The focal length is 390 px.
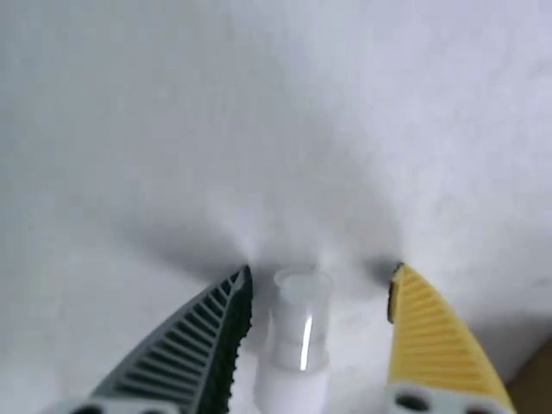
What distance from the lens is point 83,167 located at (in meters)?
0.108

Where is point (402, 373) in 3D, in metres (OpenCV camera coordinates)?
(0.027, 0.036, 0.085)

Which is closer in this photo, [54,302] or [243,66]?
[243,66]

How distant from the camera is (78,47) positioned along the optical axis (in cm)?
9.6

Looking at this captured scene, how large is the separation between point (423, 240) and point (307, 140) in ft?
0.158

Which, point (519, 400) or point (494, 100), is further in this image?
point (519, 400)

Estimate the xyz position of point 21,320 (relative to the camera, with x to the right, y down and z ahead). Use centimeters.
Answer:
(-8.3, 3.7, 12.6)

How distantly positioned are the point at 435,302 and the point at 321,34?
75 millimetres

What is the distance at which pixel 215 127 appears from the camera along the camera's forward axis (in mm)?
105

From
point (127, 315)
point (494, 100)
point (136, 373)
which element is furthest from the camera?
point (127, 315)

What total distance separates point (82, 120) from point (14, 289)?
2.36 inches

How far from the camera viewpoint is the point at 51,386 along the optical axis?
0.453 ft

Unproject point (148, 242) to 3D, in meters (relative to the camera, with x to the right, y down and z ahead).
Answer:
(-0.039, 0.011, 0.118)

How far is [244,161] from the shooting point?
0.109m

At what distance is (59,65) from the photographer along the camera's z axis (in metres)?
0.097

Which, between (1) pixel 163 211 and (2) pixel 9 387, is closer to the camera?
(1) pixel 163 211

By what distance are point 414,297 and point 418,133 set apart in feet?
0.148

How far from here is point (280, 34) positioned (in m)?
0.096

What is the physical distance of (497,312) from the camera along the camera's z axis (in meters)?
0.130

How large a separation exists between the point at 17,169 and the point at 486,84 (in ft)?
0.420

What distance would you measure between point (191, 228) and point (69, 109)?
45 millimetres

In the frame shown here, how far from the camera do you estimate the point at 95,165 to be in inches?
4.25

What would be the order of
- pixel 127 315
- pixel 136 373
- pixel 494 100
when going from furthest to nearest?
pixel 127 315, pixel 494 100, pixel 136 373
